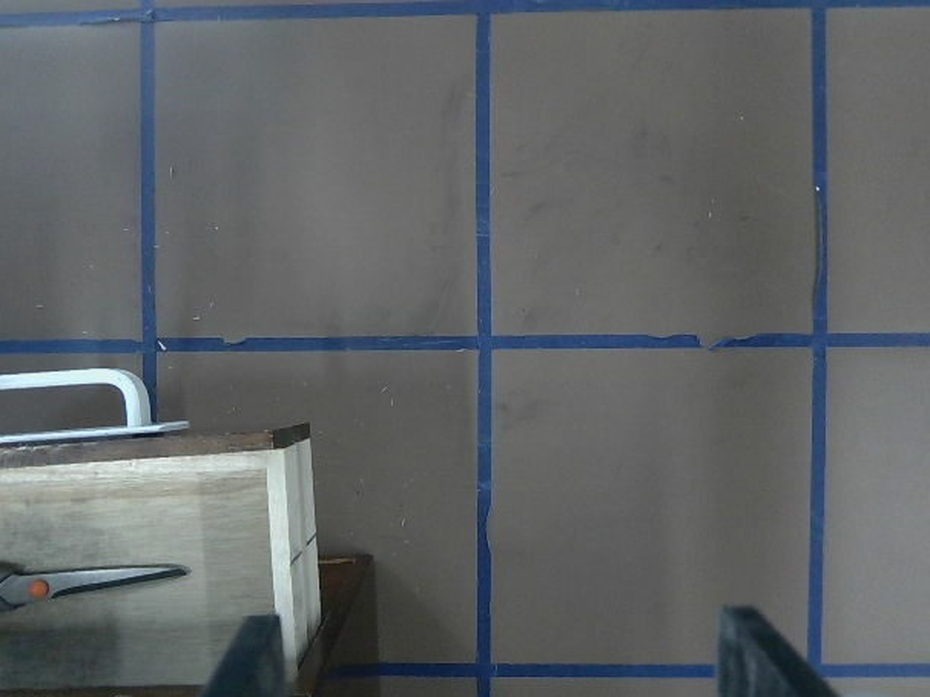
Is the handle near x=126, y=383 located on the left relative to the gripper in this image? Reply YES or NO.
YES

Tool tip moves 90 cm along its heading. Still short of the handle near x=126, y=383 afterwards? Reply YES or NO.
NO

